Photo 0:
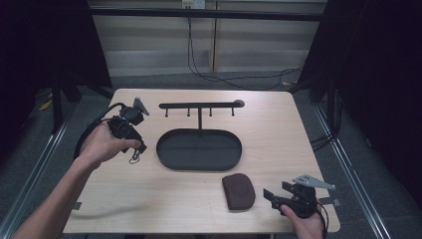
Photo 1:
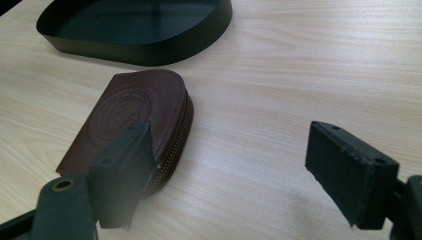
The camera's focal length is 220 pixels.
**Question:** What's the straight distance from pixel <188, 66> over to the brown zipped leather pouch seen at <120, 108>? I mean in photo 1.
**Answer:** 8.4 cm

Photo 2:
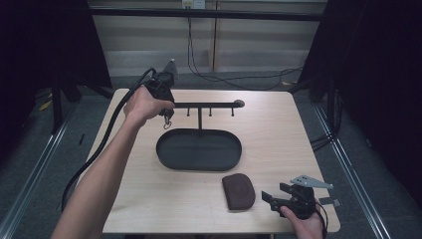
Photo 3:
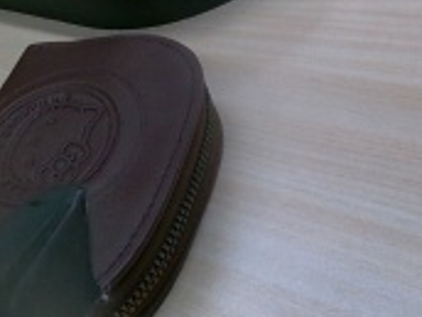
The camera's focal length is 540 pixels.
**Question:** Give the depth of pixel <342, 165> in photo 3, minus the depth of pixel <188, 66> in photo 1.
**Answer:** -5.4 cm

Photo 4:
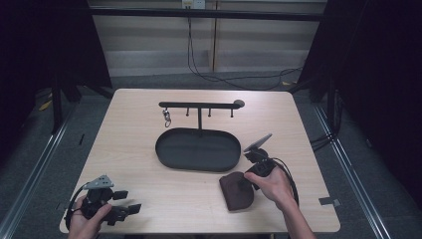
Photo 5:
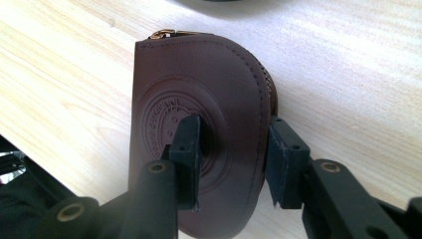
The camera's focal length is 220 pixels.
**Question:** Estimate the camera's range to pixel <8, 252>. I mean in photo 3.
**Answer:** 7.5 cm

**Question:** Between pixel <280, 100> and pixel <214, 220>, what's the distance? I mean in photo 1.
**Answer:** 10.3 cm

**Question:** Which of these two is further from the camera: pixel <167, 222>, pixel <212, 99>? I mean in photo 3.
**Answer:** pixel <212, 99>

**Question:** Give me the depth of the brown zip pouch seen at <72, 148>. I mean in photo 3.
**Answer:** 16.7 cm

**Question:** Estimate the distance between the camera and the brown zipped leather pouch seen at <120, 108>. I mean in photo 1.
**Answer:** 17.4 cm

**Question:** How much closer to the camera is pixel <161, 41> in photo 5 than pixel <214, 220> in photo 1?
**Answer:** 3.9 cm

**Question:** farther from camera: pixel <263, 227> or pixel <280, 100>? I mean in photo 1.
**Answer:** pixel <280, 100>

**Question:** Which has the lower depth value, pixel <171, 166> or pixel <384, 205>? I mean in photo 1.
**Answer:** pixel <384, 205>

